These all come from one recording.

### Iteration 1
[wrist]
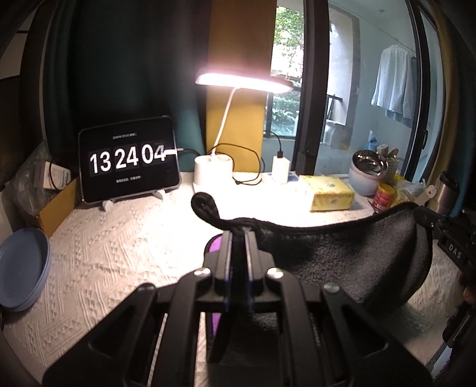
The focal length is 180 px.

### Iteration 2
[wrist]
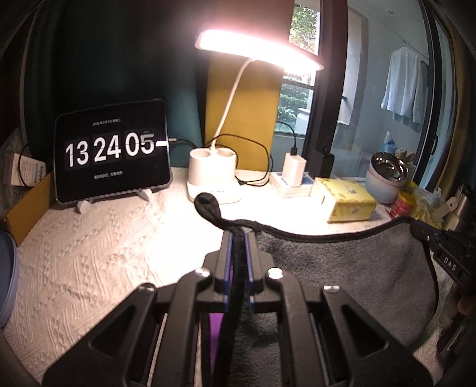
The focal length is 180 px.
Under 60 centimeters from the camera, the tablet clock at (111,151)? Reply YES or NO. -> YES
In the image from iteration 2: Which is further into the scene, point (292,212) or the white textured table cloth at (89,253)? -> point (292,212)
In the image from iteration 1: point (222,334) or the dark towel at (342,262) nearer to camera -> point (222,334)
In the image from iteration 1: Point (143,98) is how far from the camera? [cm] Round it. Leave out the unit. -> 36
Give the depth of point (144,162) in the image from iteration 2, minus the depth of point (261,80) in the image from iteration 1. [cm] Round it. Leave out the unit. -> 8
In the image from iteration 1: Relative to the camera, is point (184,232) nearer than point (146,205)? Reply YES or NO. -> YES
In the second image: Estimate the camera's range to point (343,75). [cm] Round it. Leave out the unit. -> 39
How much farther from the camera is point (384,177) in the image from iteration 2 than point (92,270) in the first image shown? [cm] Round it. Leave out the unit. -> 15
